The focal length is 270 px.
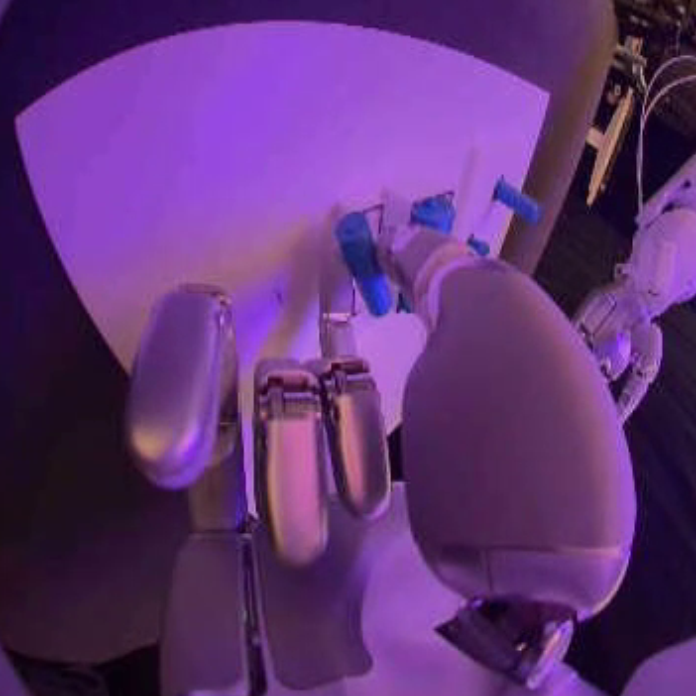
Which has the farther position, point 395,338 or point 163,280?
point 395,338

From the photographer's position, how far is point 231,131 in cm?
7.8

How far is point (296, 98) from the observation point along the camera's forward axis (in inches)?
3.32

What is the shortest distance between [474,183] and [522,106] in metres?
0.090

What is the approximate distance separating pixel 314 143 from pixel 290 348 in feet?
0.300

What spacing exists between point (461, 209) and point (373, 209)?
0.105 meters

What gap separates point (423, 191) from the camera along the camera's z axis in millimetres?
156

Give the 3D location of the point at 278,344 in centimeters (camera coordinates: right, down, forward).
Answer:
(-3.9, -0.2, 15.0)

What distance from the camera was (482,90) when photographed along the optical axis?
0.437 ft

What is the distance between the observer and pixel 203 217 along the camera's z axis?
0.291ft

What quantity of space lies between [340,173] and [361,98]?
30 mm

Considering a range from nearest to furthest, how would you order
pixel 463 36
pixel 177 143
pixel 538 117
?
pixel 177 143, pixel 463 36, pixel 538 117

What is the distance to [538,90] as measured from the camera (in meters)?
0.168

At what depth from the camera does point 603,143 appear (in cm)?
75.3

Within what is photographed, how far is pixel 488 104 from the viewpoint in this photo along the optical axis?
0.144 m

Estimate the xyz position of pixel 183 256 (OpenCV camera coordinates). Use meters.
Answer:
(-0.065, -0.027, 0.092)

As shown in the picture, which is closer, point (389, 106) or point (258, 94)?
point (258, 94)
